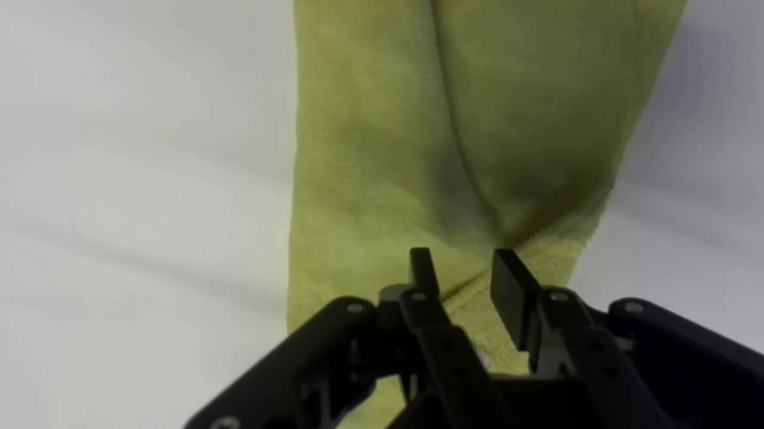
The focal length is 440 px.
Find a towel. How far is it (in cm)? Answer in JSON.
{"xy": [473, 99], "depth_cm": 17.7}
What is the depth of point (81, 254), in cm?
23.0
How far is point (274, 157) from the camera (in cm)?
20.4
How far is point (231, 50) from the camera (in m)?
0.187
